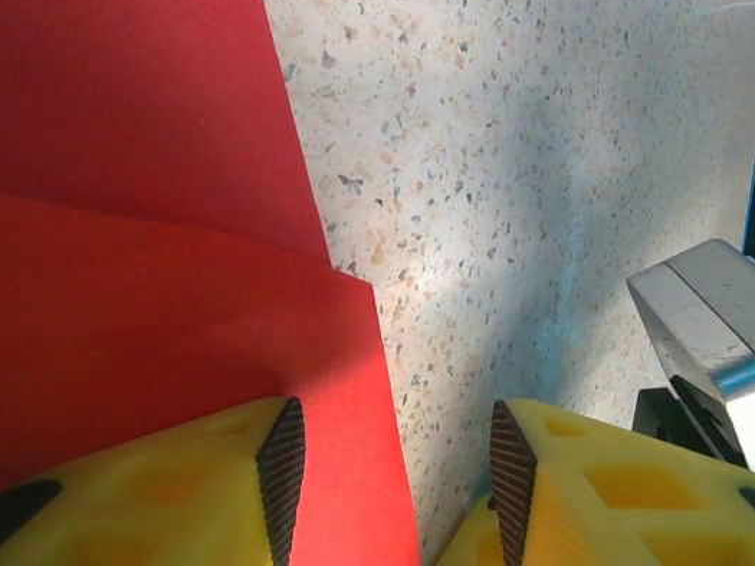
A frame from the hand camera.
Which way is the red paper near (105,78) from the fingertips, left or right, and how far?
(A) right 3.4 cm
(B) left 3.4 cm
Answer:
(B) left 3.4 cm
